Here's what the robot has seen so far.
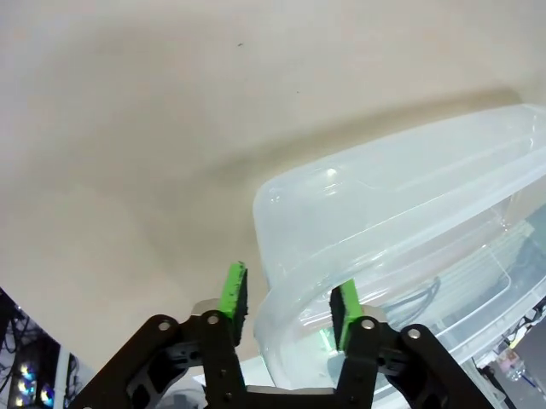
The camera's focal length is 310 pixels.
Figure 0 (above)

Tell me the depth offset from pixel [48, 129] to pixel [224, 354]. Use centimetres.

About -3.8 cm

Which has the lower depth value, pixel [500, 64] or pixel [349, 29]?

Pixel [349, 29]

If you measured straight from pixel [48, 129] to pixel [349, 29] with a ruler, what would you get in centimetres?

About 17.5 cm

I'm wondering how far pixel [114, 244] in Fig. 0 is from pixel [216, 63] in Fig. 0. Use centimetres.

About 12.7 cm

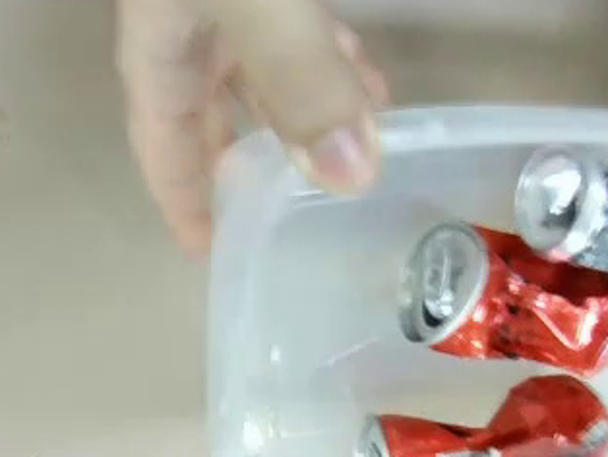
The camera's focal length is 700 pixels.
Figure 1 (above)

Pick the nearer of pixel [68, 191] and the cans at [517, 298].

The cans at [517, 298]

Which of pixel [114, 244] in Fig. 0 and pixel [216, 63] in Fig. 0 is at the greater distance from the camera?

Pixel [114, 244] in Fig. 0

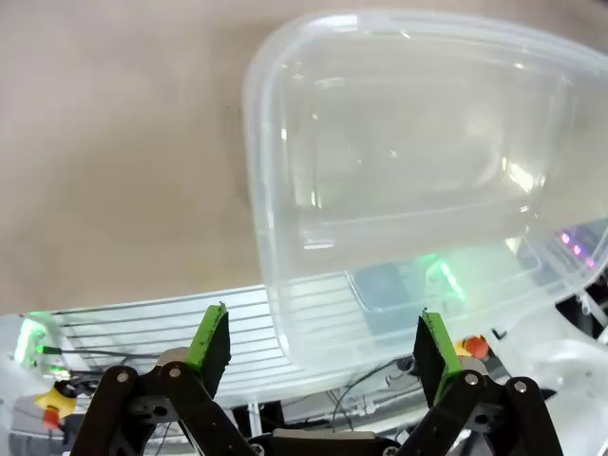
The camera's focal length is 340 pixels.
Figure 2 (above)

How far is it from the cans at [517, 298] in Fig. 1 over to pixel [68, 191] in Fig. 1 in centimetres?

About 22.8 cm

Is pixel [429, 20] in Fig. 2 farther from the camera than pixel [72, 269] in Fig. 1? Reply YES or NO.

NO

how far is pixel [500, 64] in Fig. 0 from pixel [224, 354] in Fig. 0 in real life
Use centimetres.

About 27.8 cm

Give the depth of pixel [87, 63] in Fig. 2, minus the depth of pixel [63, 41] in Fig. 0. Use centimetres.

5.7 cm

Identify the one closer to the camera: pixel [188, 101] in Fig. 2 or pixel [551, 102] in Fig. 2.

Pixel [188, 101] in Fig. 2

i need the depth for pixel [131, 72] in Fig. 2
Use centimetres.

About 18.1 cm

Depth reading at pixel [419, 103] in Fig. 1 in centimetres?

About 40.1 cm

